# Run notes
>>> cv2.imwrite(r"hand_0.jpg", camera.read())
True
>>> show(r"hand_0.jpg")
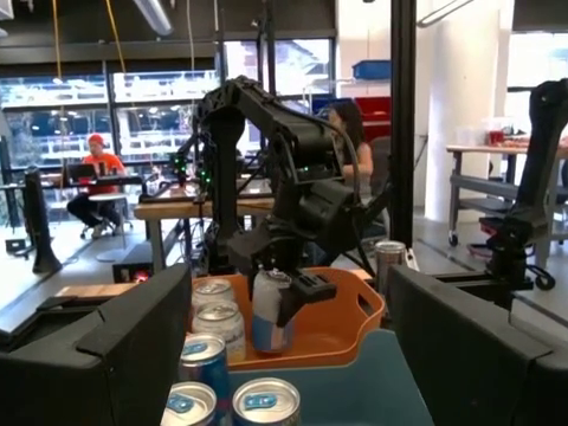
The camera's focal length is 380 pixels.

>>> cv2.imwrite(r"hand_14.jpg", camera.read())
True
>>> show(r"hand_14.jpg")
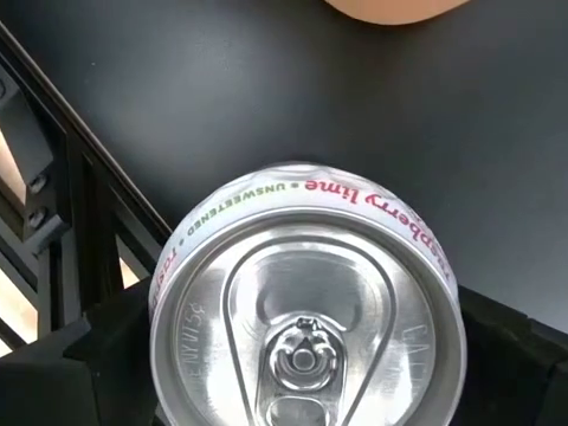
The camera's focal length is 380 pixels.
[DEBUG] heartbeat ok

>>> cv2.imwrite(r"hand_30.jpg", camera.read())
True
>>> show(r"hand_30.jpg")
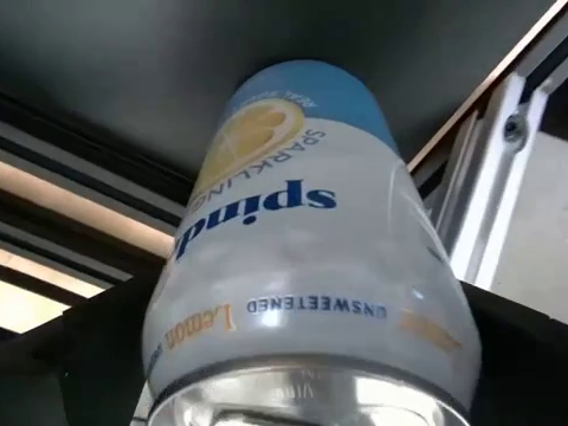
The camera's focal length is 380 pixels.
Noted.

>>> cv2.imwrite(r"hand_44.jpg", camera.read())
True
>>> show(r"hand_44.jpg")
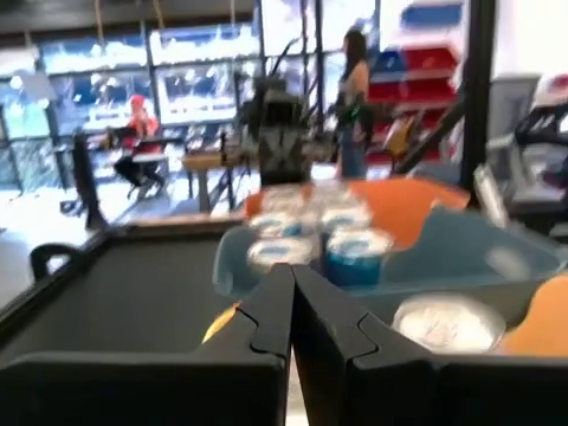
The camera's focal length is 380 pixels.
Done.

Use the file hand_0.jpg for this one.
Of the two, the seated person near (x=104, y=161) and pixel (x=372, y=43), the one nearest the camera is the seated person near (x=104, y=161).
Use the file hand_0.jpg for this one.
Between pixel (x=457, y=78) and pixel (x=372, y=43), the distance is 1.22 meters.
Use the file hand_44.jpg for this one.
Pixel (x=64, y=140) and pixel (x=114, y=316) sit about 4.23 meters from each other.
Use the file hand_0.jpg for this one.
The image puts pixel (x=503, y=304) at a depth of 0.83 meters.
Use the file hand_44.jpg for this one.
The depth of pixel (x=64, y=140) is 3.99 meters.
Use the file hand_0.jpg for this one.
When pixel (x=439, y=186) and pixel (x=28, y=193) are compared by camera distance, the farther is pixel (x=439, y=186).
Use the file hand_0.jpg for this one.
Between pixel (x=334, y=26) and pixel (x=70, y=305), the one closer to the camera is pixel (x=70, y=305).
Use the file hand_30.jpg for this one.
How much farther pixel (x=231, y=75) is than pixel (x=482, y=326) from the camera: 0.06 meters.
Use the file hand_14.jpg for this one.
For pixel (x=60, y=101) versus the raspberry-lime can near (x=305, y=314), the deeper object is pixel (x=60, y=101).
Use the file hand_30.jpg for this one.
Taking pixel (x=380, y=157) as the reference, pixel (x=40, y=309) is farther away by 0.11 meters.
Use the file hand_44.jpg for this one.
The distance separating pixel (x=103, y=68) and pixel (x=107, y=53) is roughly 0.16 meters.
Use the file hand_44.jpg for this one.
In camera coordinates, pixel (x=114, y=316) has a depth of 0.48 meters.
